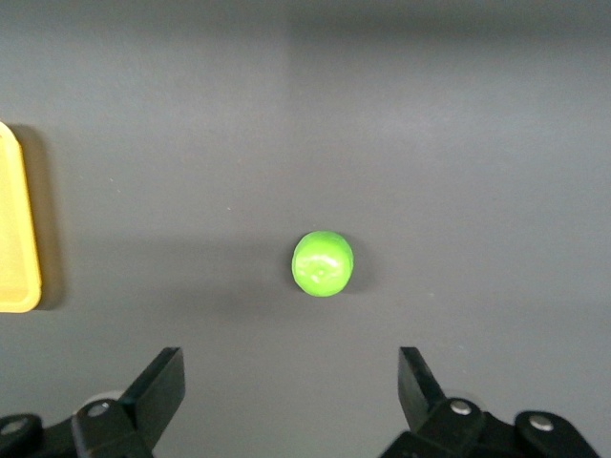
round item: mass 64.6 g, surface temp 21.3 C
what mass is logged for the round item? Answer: The round item's logged mass is 64.6 g.
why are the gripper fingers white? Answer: They're not, they're black.
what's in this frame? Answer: A shiny bright green round object sits on a plain grey surface, with part of a yellow object at the left edge and two black gripper fingers at the bottom.
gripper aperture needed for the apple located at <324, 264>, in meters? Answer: Close to 0.074 meters.
